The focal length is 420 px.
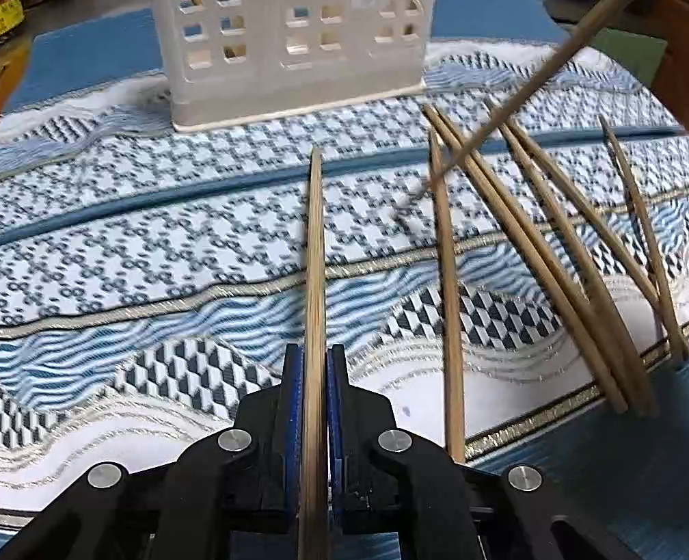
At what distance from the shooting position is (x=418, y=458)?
7.9 centimetres

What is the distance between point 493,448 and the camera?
159 millimetres

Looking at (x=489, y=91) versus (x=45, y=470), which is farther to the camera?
(x=489, y=91)

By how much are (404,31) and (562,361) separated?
0.235 meters

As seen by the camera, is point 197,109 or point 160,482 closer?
point 160,482

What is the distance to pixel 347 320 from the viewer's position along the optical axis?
0.189 meters

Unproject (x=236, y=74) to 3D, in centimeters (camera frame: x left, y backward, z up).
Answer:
(6.7, -23.5, 12.8)

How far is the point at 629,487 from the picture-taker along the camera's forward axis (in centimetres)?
14.6

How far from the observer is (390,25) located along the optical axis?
0.245 meters

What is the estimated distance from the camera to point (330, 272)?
20.3cm

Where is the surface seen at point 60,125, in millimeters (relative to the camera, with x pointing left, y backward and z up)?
(223, -260, 119)

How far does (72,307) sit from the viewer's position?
0.179m

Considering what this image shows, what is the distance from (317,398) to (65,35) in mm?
494

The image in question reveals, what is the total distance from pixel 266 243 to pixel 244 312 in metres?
0.040

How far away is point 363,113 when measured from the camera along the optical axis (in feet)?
0.909

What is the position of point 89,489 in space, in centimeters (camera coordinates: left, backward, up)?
(4.6, -6.1, -4.0)

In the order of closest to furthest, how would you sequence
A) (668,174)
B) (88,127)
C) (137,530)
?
(137,530) → (88,127) → (668,174)

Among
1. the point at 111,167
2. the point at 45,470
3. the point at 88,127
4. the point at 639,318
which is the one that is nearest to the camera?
the point at 45,470

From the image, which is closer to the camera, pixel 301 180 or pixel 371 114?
pixel 301 180

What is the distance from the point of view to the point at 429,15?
0.252 meters

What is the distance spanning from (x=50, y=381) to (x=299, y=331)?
0.397 ft

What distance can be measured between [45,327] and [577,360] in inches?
10.38

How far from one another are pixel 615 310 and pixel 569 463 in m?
0.085
